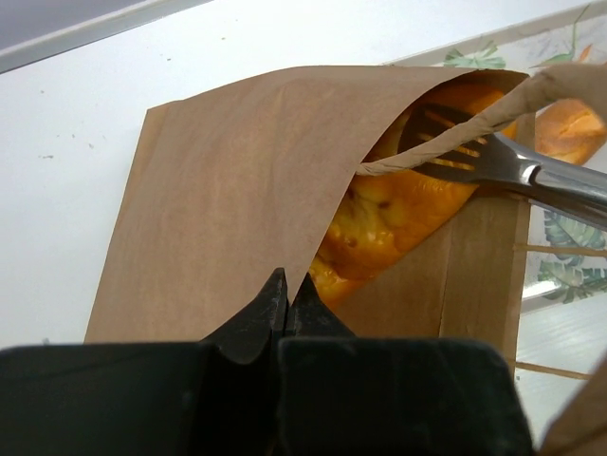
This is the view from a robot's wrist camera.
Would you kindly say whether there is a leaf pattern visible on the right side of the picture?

Yes, there is.

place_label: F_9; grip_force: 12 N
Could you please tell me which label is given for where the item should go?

F_9

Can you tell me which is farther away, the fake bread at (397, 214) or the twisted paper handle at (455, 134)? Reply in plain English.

The fake bread is farther.

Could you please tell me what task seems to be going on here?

Bread is being put into or taken out of a brown paper bag with a metal utensil.

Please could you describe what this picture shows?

A dark gripper is at an open brown paper bag on a white surface, with golden bread and a slotted metal utensil inside it and another piece of bread on a leaf-patterned surface to the right.

